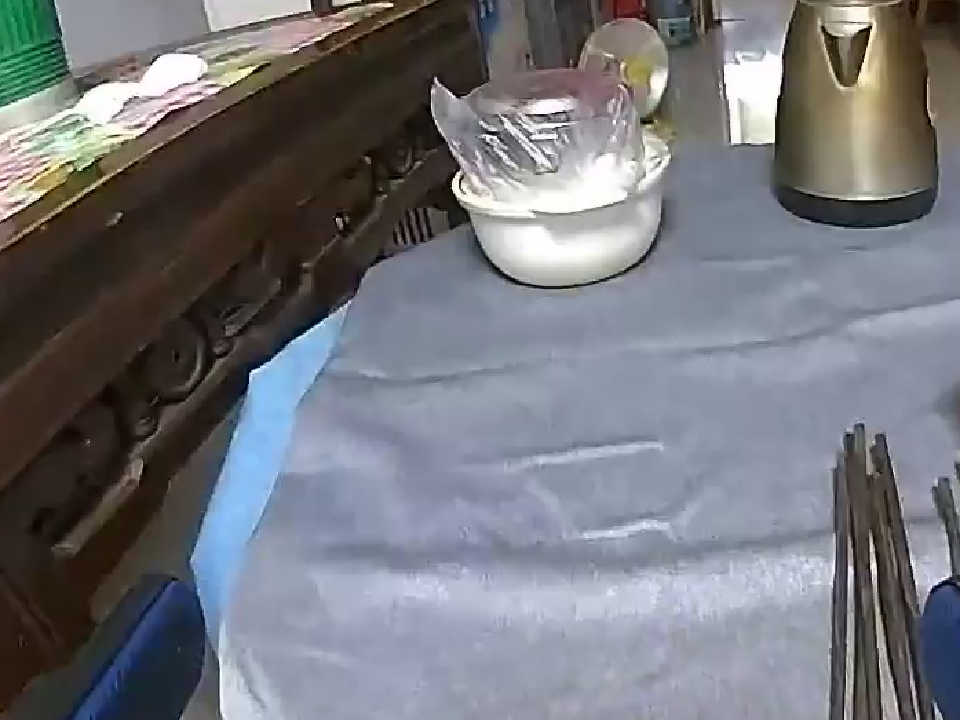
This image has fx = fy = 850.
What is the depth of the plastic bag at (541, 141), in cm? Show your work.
Physical span ≈ 15.0 cm
Edge pixels: (452, 151), (642, 131)
Span in the image = sqrt((642 - 452)^2 + (151 - 131)^2) = 191 px
Depth = focal length * physical span / span in the image = 850 * 15.0 / 191 = 66.8 cm
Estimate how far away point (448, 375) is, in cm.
59.7
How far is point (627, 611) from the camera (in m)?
0.391
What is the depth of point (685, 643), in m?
0.370
